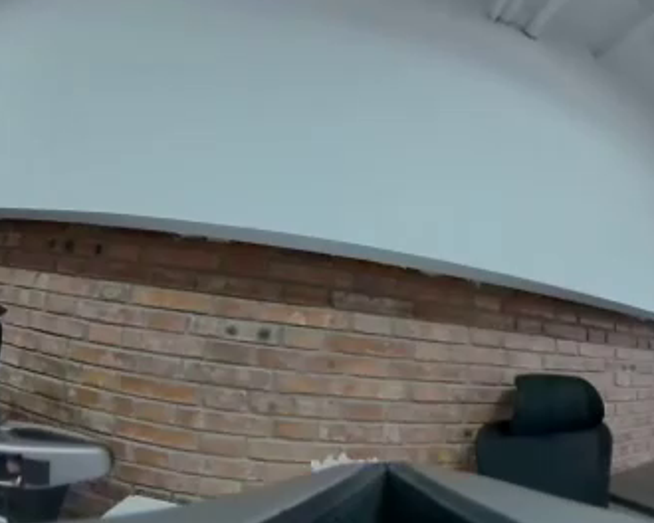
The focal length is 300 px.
**How far off is the spot at pixel (187,125) from the spot at pixel (137,387)?
A. 0.703 meters
B. 0.318 meters
C. 0.473 meters
D. 0.214 meters**
A

**How far apart are the spot at pixel (187,157) and the spot at pixel (561,201) in real space, point to point?
A. 1.987 meters
B. 3.389 meters
C. 1.165 meters**
C

**If you stretched a string from the spot at pixel (555,187) straight to the spot at pixel (595,119), how long would it be?
A. 3.568 meters
B. 2.039 meters
C. 0.666 meters
D. 1.166 meters**
C

**How do the spot at pixel (595,119) and the spot at pixel (561,201) compare, which is closer to the camera?
A. the spot at pixel (561,201)
B. the spot at pixel (595,119)**
A

**Has the spot at pixel (555,187) got more than 0.6 meters of space between it and the camera?
A. No
B. Yes**
B

**Range to the spot at pixel (131,280)?
A. 0.798 meters
B. 0.230 meters
C. 0.428 meters**
A

